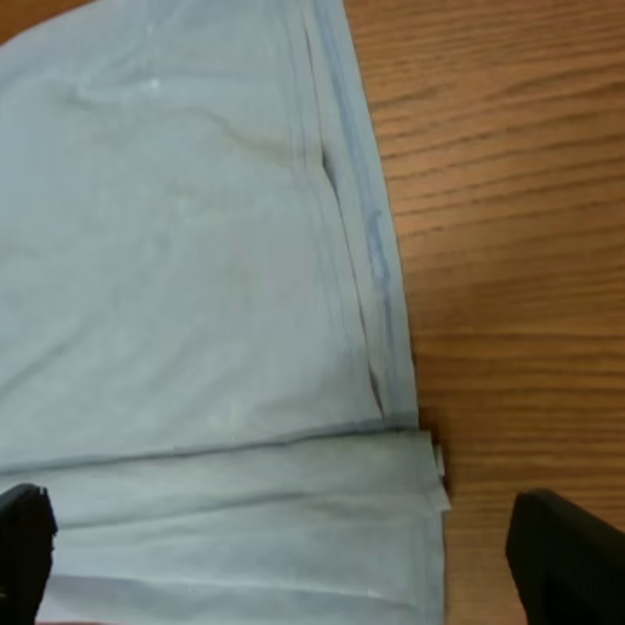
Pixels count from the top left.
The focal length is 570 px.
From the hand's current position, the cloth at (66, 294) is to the left.
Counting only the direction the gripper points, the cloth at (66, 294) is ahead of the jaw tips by 229 millimetres.
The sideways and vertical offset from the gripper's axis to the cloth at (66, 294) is 126 millimetres left and 56 millimetres down.
